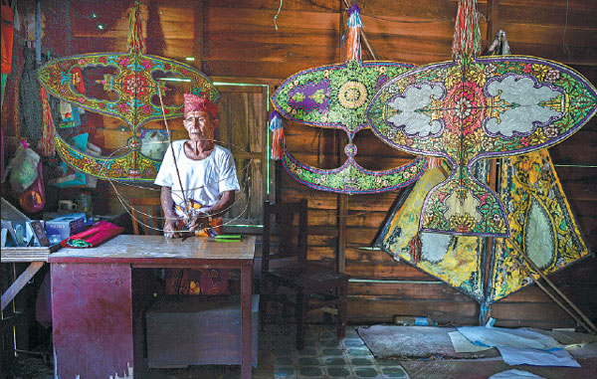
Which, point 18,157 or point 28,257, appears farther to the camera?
point 18,157

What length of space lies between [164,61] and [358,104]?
1.64 metres

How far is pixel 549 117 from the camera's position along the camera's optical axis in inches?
122

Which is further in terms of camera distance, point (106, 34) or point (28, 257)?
point (106, 34)

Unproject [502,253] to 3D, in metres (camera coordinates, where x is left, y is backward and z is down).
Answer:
(-1.81, -3.73, 0.56)

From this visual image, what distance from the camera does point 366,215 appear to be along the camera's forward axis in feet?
12.6

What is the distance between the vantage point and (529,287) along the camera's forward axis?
12.8ft

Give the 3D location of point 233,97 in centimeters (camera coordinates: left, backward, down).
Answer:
(56, -359, -78)

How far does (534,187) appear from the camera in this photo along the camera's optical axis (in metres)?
3.68

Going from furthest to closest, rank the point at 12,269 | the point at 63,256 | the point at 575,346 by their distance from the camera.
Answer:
the point at 575,346, the point at 12,269, the point at 63,256

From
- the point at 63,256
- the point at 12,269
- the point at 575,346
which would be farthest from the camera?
the point at 575,346

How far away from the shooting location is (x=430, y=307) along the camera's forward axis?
389 centimetres

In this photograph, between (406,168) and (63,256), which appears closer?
(63,256)

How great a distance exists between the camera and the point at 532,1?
12.2 ft

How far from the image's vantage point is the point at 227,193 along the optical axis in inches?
129

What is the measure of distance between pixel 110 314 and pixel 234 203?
1.39 m

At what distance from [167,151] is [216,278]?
3.51 ft

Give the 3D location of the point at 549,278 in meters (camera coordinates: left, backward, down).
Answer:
(-2.29, -3.83, 0.81)

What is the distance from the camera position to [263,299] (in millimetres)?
3592

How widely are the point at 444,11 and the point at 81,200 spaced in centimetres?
349

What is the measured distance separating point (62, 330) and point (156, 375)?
0.70 m

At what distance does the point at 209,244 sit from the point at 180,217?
1.37 feet

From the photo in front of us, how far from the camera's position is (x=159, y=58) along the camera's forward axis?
346cm
